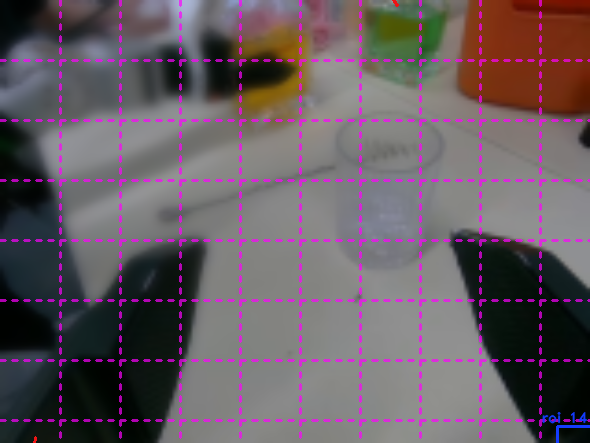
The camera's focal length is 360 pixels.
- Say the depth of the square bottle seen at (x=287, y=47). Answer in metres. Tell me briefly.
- About 0.386 m.
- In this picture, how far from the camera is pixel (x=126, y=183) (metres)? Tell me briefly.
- 0.365 m from the camera.
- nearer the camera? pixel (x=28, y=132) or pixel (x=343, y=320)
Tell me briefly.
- Pixel (x=343, y=320) is nearer.
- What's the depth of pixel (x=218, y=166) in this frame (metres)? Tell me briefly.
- About 0.372 m from the camera.
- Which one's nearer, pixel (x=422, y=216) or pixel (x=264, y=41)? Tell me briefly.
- pixel (x=422, y=216)
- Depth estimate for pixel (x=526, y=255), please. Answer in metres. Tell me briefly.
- Its depth is about 0.074 m.
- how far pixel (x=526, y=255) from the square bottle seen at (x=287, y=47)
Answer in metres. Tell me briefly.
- It's about 0.370 m.
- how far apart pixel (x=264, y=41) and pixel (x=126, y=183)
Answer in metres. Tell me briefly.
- ~0.200 m
